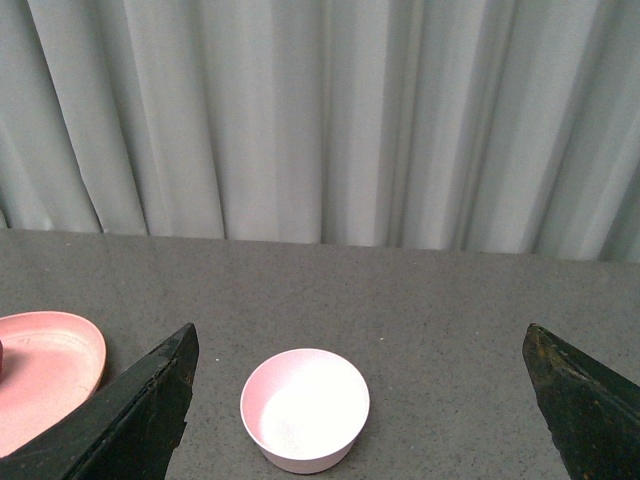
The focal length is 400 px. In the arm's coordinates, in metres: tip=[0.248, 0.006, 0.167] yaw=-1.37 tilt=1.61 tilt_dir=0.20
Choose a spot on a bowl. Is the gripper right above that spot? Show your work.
Bowl: at (305, 399)
Spot straight below the gripper: below the picture
Gap right in the picture: about -0.031 m
Gap up in the picture: about 0.225 m
Picture right, in the arm's axes = (cos(yaw), sin(yaw)) = (cos(-1.37), sin(-1.37)) = (0.199, -0.980)
Picture up, in the arm's axes = (-sin(yaw), cos(yaw)) = (0.980, 0.199)
Move = gap right * picture right + gap up * picture up = -0.031 * (0.199, -0.980) + 0.225 * (0.980, 0.199) = (0.214, 0.075) m
Target = tip + move = (0.248, 0.006) + (0.214, 0.075) = (0.462, 0.081) m
Distance to move = sqrt(0.214^2 + 0.075^2) = 0.227 m
Lined up (within 0.02 m)? 0.227 >= 0.02, so no
